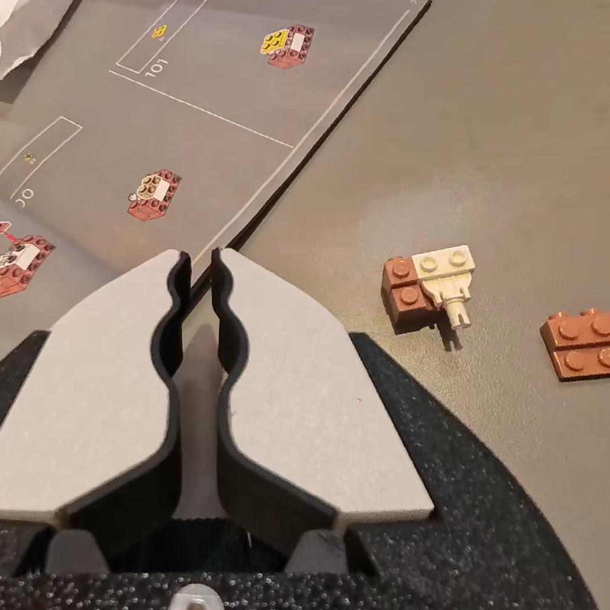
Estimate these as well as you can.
**Question:** How far away does the spot at pixel <246, 516> sit from the point where this was shot? Answer in a sentence.
**Answer:** By my estimate, the spot at pixel <246, 516> is 7.3 cm from the camera.

**Question:** Check: the spot at pixel <422, 68> nearer than 10 cm to camera?
**Answer:** no

**Question:** How much distance separates the camera from the spot at pixel <604, 165>? Answer in a sentence.
**Answer:** Relative to the camera, the spot at pixel <604, 165> sits at a depth of 18.0 cm.

